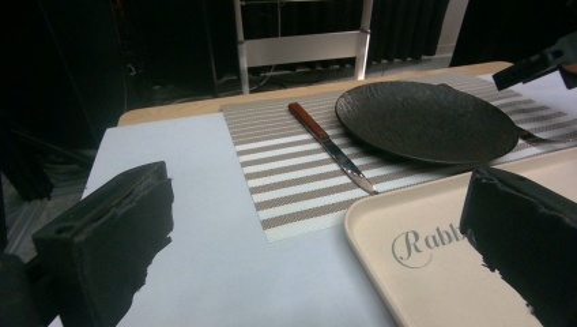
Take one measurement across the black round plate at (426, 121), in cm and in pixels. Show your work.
Real size ≈ 20.0 cm
Edge pixels: (337, 113), (517, 131)
Size in pixels = √((517 - 337)² + (131 - 113)²) = 181 px
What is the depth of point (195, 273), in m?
0.214
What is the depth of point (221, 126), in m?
0.390
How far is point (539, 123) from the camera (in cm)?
38.6
